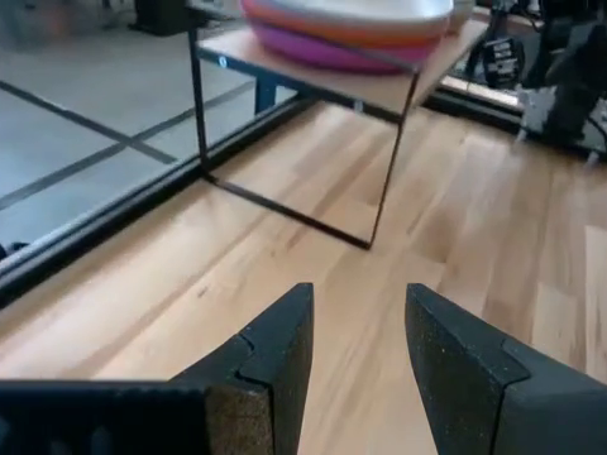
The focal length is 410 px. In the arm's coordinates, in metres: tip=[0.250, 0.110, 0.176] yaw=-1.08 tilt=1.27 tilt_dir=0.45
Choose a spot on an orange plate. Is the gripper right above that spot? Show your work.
Orange plate: at (355, 29)
Where the gripper would land: below the picture
Gap right in the picture ≈ 0.010 m
Gap up in the picture ≈ 0.260 m
Picture right, in the arm's axes = (cos(yaw), sin(yaw)) = (cos(-1.08), sin(-1.08)) = (0.471, -0.882)
Picture up, in the arm's axes = (-sin(yaw), cos(yaw)) = (0.882, 0.471)
Move = gap right × picture right + gap up × picture up = 0.010 × (0.471, -0.882) + 0.260 × (0.882, 0.471) = (0.234, 0.114) m
New position = tip + move = (0.250, 0.110) + (0.234, 0.114) = (0.484, 0.224) m
Distance to move = √(0.234² + 0.114²) = 0.260 m
Lined up (within 0.02 m)? 0.260 ≥ 0.02, so no
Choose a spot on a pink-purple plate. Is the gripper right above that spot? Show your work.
Pink-purple plate: at (325, 51)
Where the gripper would land: below the picture
Gap right in the picture ≈ -0.011 m
Gap up in the picture ≈ 0.264 m
Picture right, in the arm's axes = (cos(yaw), sin(yaw)) = (cos(-1.08), sin(-1.08)) = (0.471, -0.882)
Picture up, in the arm's axes = (-sin(yaw), cos(yaw)) = (0.882, 0.471)
Move = gap right × picture right + gap up × picture up = -0.011 × (0.471, -0.882) + 0.264 × (0.882, 0.471) = (0.228, 0.134) m
New position = tip + move = (0.250, 0.110) + (0.228, 0.134) = (0.478, 0.244) m
Distance to move = √(0.228² + 0.134²) = 0.264 m
Lined up (within 0.02 m)? 0.264 ≥ 0.02, so no
